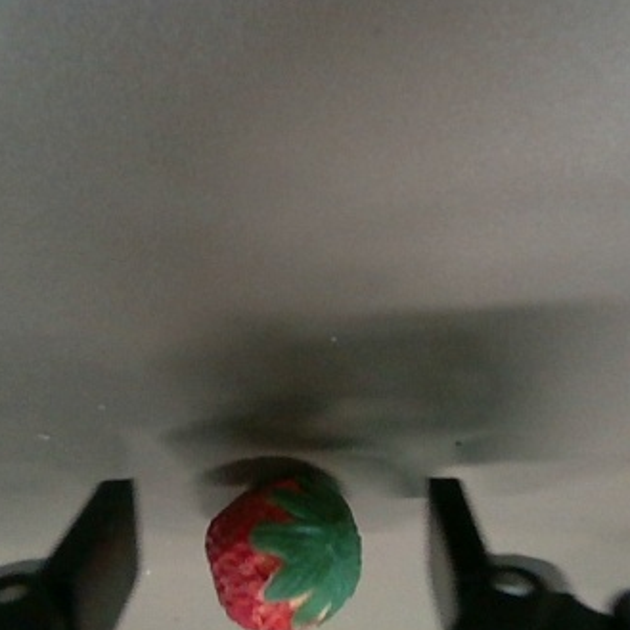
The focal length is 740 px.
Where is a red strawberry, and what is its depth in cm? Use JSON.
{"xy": [284, 542], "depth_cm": 15.1}
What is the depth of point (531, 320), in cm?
13.4
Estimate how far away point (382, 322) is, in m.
0.137
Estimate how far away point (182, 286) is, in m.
0.134
